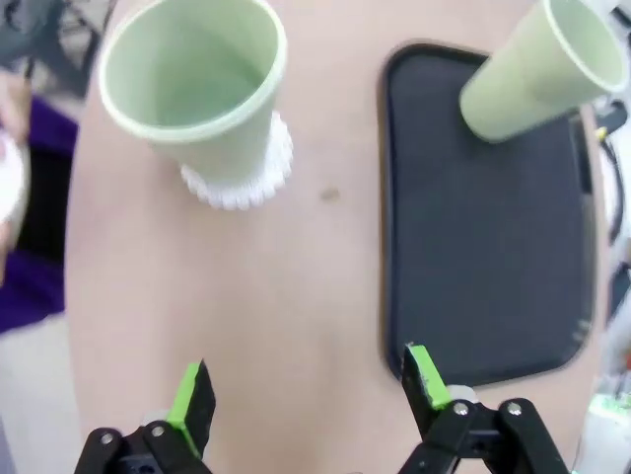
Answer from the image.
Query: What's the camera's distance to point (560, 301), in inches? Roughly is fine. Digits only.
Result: 13
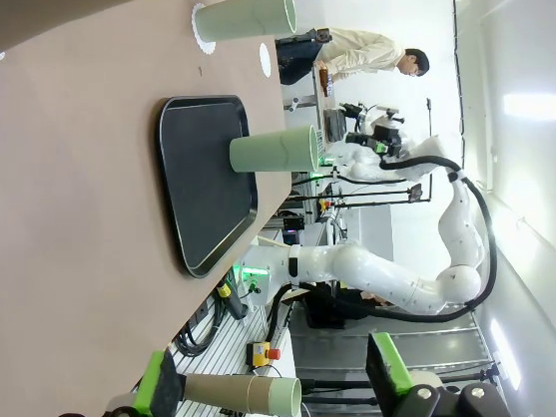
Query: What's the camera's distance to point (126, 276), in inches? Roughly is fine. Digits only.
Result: 14
